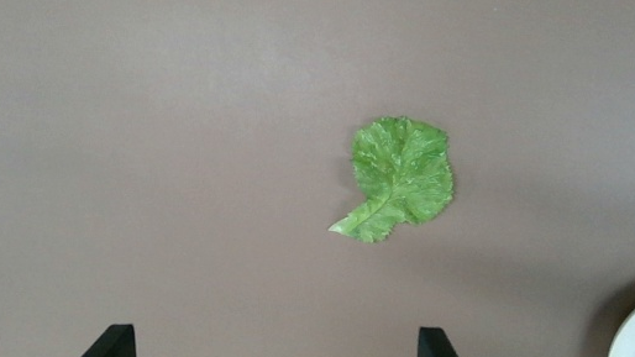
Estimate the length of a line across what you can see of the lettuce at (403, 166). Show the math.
Physical size ≈ 14.1 cm
Endpoints: (384, 238), (415, 121)
Size in the image = √((415 - 384)² + (238 - 121)²) = 121 px
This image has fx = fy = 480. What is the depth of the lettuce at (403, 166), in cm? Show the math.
Depth = focal length · physical size / size in the image = 480 · 14.1 / 121 = 55.9 cm
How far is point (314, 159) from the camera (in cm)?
57.7
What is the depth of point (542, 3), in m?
0.515
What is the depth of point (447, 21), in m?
0.534
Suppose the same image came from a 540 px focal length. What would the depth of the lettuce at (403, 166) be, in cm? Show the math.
Depth = focal length · physical size / size in the image = 540 · 14.1 / 121 = 62.9 cm
